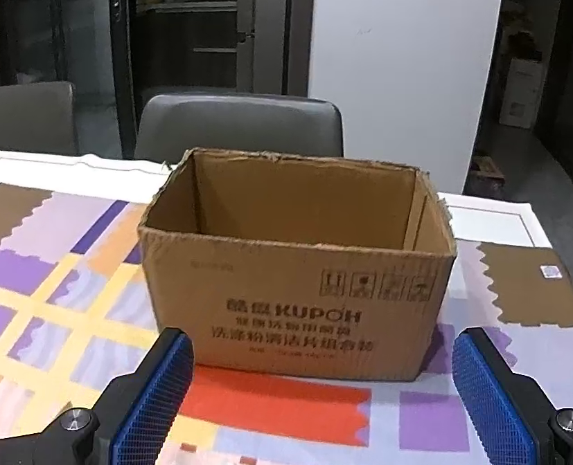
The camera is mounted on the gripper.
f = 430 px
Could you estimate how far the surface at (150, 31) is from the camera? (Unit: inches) Somewhere near 127.3 inches.
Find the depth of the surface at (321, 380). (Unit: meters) Depth: 0.378 meters.
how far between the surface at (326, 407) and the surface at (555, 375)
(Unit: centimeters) ~24.2 centimeters
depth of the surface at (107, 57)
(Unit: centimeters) I'd estimate 156.6 centimeters.
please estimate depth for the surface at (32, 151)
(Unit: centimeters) Roughly 86.2 centimeters from the viewpoint.
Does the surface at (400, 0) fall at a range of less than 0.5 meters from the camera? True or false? false
